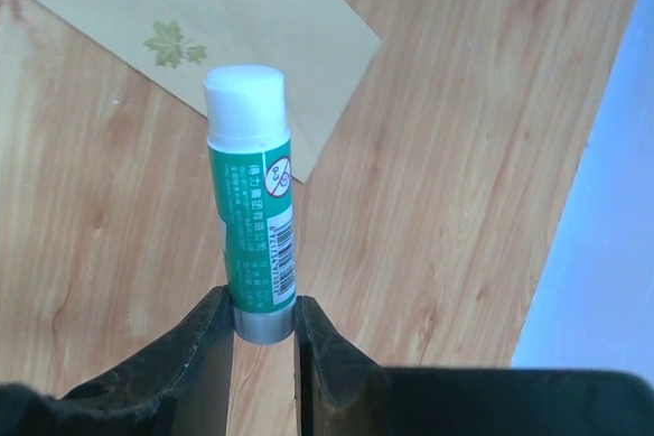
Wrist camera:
<question>How wide does the green-and-white glue stick measure? I need it in meters.</question>
<answer>Around 0.018 m</answer>
<question>How wide does the small white cap at 243,86 measure? I need it in meters.</question>
<answer>Around 0.017 m</answer>
